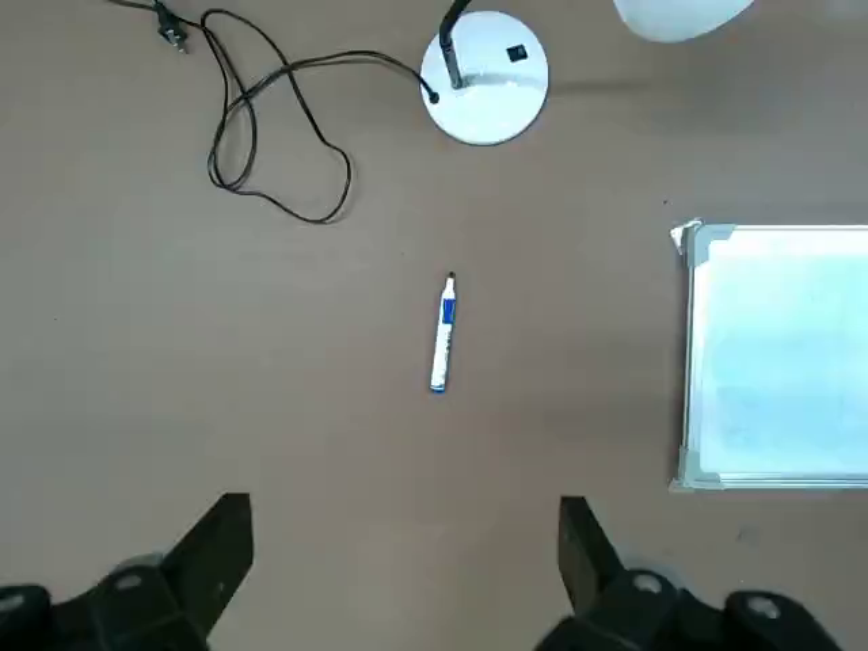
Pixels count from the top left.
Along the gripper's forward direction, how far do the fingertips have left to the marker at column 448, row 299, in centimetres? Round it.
45 cm.
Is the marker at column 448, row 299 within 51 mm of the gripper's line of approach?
Yes.
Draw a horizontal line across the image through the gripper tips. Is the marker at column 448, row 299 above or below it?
Above.
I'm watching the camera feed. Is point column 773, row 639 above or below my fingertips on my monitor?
Below.
